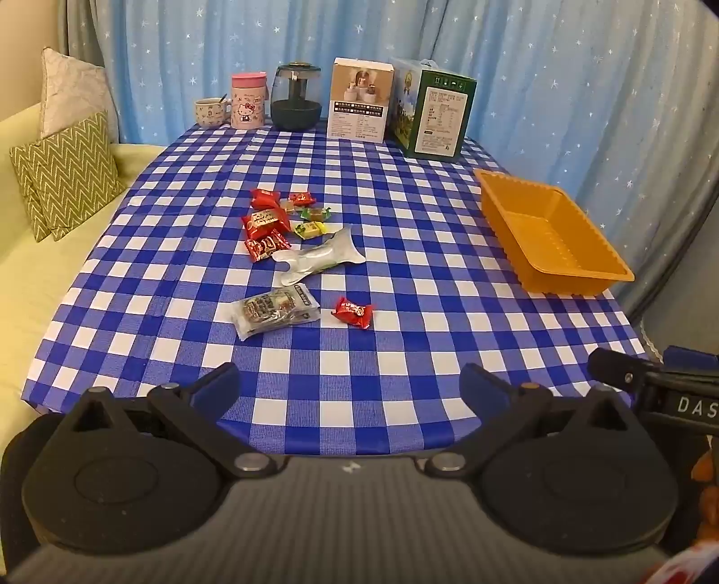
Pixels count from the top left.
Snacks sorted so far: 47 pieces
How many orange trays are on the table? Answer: Just one.
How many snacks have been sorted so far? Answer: So far, 47 pieces have been sorted.
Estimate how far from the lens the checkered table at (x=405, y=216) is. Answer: 0.510 m.
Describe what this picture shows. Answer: A gripper faces a table with a checked cloth, holding wrapped snacks, an empty orange tray, and some containers and boxes at the back, with curtains behind and a sofa to the left.
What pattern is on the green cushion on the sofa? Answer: The green cushion has a zigzag chevron pattern.
